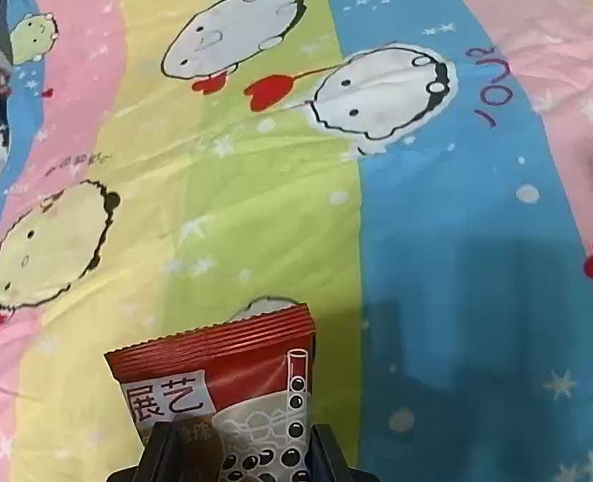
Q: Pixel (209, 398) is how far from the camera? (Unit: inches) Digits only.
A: 4.4
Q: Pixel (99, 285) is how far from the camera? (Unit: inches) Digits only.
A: 11.1
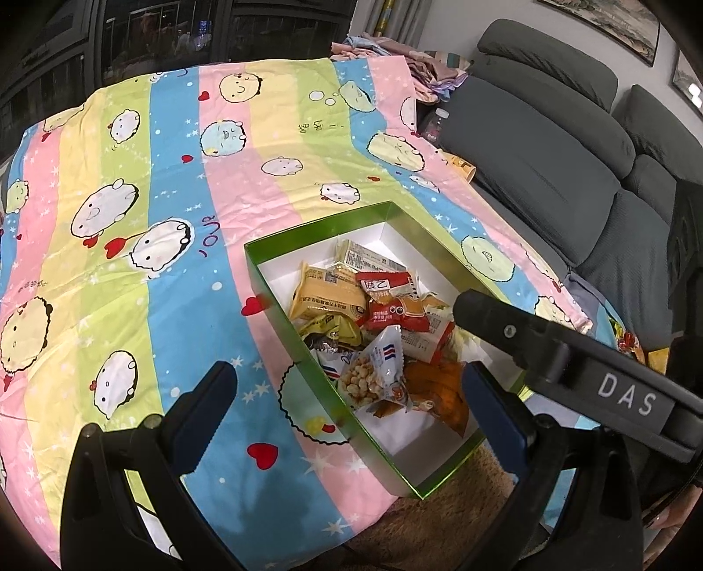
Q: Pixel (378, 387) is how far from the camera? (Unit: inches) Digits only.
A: 7.4
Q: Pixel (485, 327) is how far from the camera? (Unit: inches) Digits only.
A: 3.9
